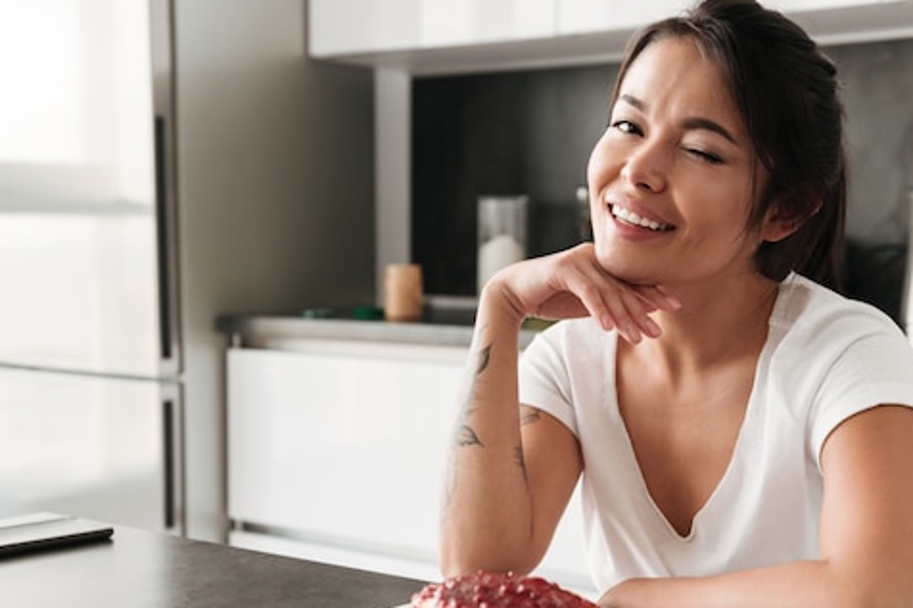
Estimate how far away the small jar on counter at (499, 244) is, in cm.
324.4
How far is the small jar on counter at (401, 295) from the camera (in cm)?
321.3
